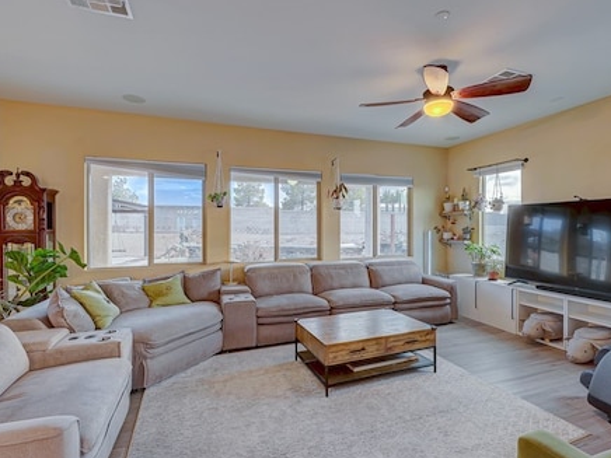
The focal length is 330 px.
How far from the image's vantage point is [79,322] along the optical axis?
8.93ft

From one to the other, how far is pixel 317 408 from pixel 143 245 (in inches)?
122

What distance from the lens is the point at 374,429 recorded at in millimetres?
2285

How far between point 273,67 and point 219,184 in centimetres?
202

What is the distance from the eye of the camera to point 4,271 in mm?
3584

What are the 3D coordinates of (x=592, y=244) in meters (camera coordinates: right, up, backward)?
(3.06, -0.16, -3.46)

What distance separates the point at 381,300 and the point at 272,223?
1.91 meters

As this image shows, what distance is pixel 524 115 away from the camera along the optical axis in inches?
162

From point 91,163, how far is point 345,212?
3.51m

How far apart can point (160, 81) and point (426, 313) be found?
163 inches

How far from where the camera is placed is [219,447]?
213 centimetres

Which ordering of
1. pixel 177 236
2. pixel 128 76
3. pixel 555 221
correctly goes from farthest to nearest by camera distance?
pixel 177 236, pixel 555 221, pixel 128 76

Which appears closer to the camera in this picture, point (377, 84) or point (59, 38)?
point (59, 38)

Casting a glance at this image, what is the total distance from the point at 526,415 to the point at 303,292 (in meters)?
2.72

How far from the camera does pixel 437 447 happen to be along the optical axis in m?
2.08

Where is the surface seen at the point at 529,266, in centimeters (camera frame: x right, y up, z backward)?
(283, -48, -413)

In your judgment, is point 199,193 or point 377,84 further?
point 199,193

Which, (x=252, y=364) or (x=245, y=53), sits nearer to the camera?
(x=245, y=53)

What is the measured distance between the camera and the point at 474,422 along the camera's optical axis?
91.9 inches

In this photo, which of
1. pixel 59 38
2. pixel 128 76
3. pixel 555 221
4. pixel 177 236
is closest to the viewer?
pixel 59 38

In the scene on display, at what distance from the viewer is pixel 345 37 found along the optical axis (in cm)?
239

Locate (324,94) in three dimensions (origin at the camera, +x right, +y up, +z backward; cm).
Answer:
(21, 141, -349)

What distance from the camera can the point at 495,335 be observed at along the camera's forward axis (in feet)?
13.5
